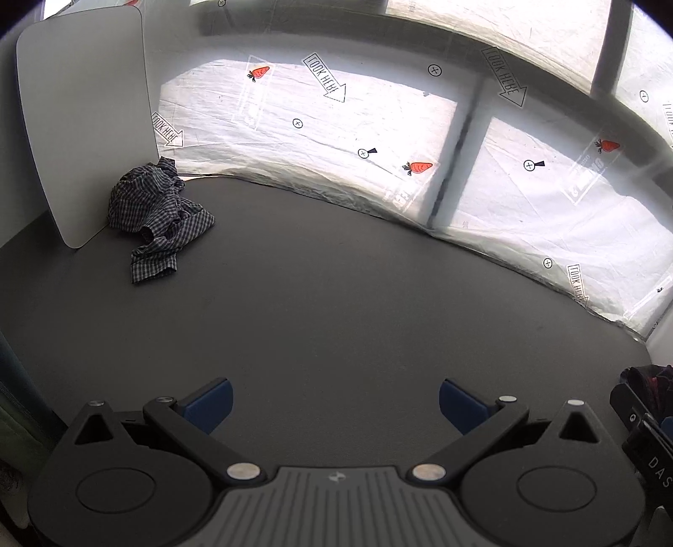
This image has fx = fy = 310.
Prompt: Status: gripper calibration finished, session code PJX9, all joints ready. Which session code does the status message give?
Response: The session code is PJX9.

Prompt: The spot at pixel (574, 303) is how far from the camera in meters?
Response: 0.711 m.

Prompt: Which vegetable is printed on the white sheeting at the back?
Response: Orange-red carrots are printed on the white sheeting.

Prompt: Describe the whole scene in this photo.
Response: A wide dark grey surface fills the middle of the view, with a crumpled checked garment lying at the left near an upright grey panel. Behind it hangs white sheeting with printed markings, lit by bright light and crossed by shadows. A black gripper with blue pads on its fingertips is in the foreground, and a bit of dark cloth shows at the right edge.

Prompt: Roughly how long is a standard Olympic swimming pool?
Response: A standard Olympic swimming pool is 50 metres long.

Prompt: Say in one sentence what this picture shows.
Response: A robot gripper faces a mostly bare grey surface with a crumpled checked garment on it and printed white sheeting behind.

